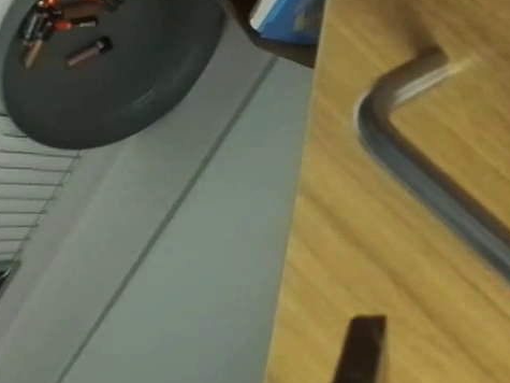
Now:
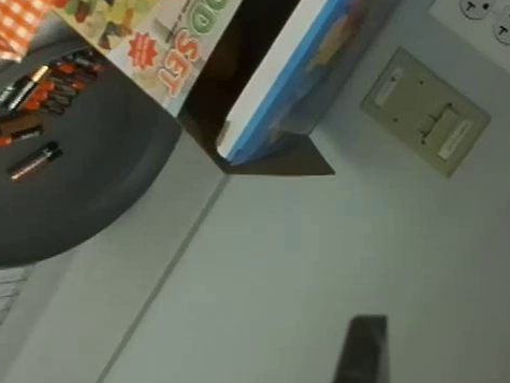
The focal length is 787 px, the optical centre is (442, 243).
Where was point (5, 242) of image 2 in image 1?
[60, 125]
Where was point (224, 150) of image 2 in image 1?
[256, 22]
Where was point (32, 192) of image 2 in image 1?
[84, 81]
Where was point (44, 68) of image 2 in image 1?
out of view
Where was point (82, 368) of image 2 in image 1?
[115, 261]
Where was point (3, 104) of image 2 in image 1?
out of view
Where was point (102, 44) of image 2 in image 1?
out of view
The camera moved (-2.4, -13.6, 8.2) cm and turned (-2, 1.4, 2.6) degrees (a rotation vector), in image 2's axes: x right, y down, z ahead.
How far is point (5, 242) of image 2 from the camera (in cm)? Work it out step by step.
Match in image 1: (60, 125)
Lens distortion: small
Without the rotation = (60, 125) rotated by (2, -1.4, -2.6) degrees = (28, 113)
Disparity in y = 113 - 242 = -129 px
Pixels from centre = 113 - 243 = -130 px
Depth = (focal length * move down - pixels from centre * move ahead) / disparity = (787 * (-13.6) - (-130) * 8.2) / (-129) = (-10703.2 - (-1066)) / (-129) = -9637.2 / (-129) = 74.7 cm
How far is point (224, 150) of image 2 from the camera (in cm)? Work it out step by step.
Match in image 1: (256, 22)
Lens distortion: small
Without the rotation = (256, 22) rotated by (2, -1.4, -2.6) degrees = (223, 0)
Disparity in y = 0 - 150 = -150 px
Pixels from centre = 0 - 243 = -243 px
Depth = (focal length * move down - pixels from centre * move ahead) / disparity = (787 * (-13.6) - (-243) * 8.2) / (-150) = (-10703.2 - (-1992.6)) / (-150) = -8710.6 / (-150) = 58.1 cm
